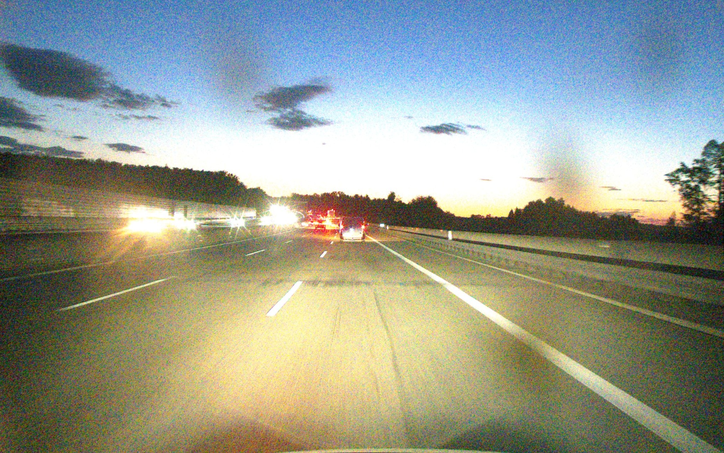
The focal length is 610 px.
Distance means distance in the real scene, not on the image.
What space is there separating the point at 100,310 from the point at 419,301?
5.99m

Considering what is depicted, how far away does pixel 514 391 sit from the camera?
576cm

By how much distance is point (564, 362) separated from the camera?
7.09 metres

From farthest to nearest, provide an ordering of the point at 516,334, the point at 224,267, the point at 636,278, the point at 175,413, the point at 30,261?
the point at 224,267 → the point at 30,261 → the point at 636,278 → the point at 516,334 → the point at 175,413

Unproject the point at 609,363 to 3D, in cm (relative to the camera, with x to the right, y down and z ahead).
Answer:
(281, 156, 707)

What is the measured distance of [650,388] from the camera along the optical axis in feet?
19.6

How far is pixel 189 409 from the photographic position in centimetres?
510

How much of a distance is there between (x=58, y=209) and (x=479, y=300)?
192 ft

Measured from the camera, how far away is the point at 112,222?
7520 cm

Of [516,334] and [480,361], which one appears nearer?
[480,361]

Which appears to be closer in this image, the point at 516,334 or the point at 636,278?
the point at 516,334

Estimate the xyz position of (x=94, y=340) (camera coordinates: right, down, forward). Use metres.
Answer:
(-3.55, 1.45, 7.88)

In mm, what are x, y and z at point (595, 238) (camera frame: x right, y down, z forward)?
(6837, 453, 18295)

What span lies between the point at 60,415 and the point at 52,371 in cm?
161

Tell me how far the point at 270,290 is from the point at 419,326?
17.9ft

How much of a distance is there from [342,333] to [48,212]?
193ft

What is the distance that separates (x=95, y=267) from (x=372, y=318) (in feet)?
42.2

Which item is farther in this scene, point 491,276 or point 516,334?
point 491,276

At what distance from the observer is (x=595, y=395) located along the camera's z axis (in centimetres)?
565

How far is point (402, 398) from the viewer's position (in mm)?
5576

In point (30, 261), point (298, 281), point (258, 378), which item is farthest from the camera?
point (30, 261)

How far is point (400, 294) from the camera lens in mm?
13704

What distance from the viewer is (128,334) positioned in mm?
8302
